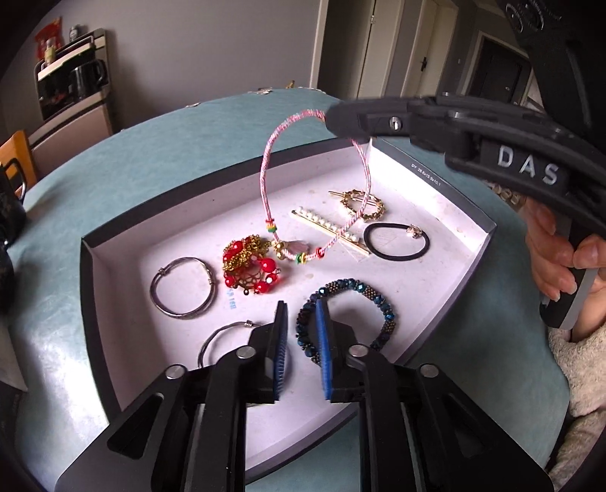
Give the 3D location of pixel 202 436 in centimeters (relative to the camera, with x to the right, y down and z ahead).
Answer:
(-2.5, 4.6, 4.0)

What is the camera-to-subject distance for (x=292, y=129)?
0.31 metres

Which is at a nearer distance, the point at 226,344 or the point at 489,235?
the point at 226,344

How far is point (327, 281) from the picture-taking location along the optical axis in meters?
0.15

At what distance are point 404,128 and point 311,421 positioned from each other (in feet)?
0.48

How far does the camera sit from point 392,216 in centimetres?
20.3

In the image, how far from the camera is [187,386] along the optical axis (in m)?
0.06

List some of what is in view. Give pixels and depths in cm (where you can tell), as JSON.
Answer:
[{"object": "pink braided cord bracelet", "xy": [264, 165]}, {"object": "gold clip", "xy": [364, 204]}, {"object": "white floor", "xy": [114, 265], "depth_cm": 13.8}, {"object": "blue beaded bracelet", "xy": [364, 288]}, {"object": "black hair tie", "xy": [398, 242]}, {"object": "pearl hair clip", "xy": [326, 223], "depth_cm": 18.4}]

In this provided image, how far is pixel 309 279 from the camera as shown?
0.507 feet

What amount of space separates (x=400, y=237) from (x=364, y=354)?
0.449 ft

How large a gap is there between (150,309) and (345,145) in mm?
229

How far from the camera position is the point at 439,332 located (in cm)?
13.9

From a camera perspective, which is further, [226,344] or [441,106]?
[226,344]

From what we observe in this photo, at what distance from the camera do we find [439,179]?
0.19 m

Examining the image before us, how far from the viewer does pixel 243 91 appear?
115.2 centimetres

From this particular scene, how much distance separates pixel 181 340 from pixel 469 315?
0.683 ft

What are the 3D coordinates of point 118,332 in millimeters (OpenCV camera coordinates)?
(-121, 54, 110)

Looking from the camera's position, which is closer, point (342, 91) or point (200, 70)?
point (200, 70)
